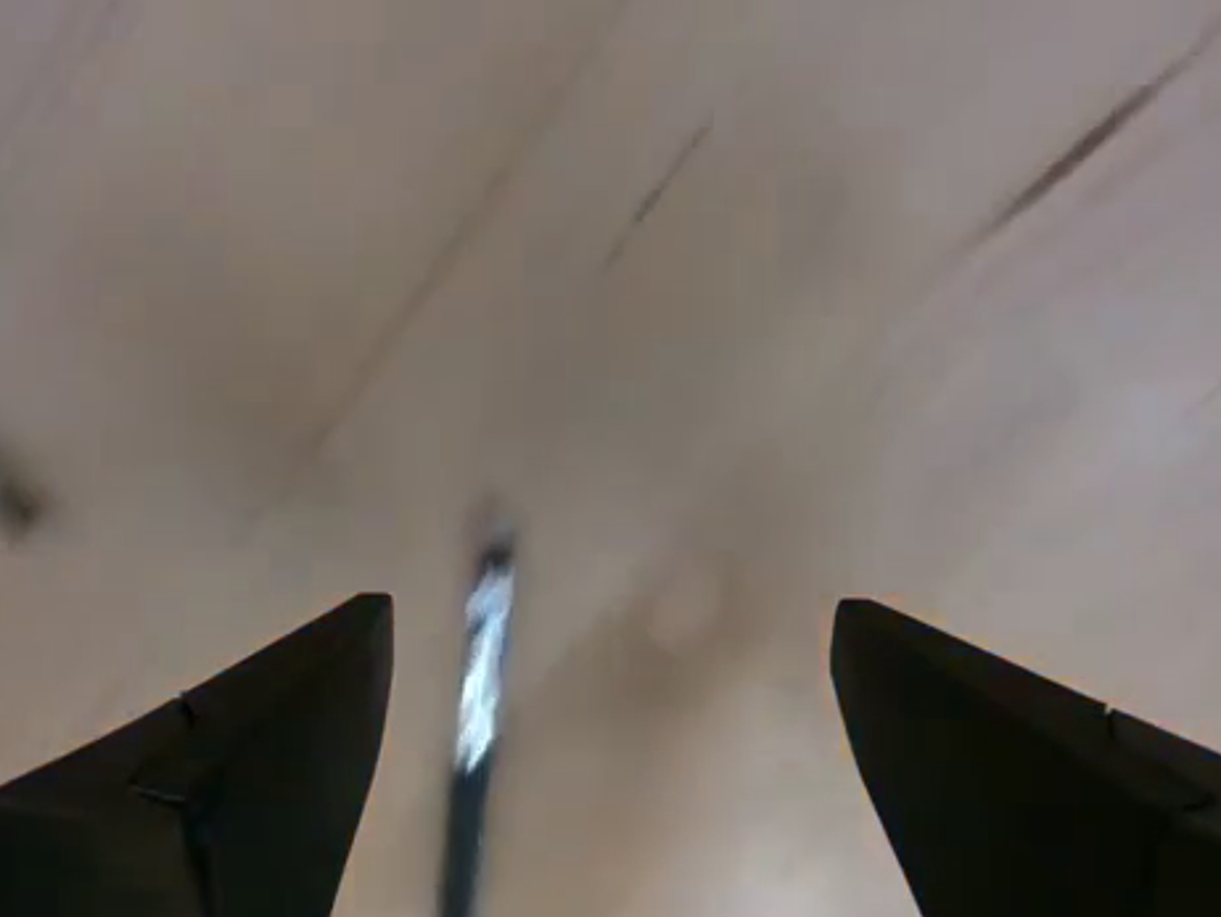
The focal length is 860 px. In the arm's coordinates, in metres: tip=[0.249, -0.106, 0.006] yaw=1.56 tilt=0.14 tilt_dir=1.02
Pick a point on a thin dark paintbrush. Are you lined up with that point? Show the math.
Thin dark paintbrush: at (479, 693)
Spot straight below the gripper: (588, 570)
Gap right in the image: about -0.017 m
Gap up in the image: about -0.021 m
Image right, in the arm's axes = (cos(yaw), sin(yaw)) = (cos(1.56), sin(1.56)) = (0.011, 1.000)
Image up, in the arm's axes = (-sin(yaw), cos(yaw)) = (-1.000, 0.011)
Move = gap right * image right + gap up * image up = -0.017 * (0.011, 1.000) + (-0.021) * (-1.000, 0.011) = (0.021, -0.017) m
New position = tip + move = (0.249, -0.106) + (0.021, -0.017) = (0.270, -0.123) m
Distance to move = sqrt(0.021^2 + (-0.017)^2) = 0.027 m
Lined up (within 0.02 m)? 0.027 >= 0.02, so no
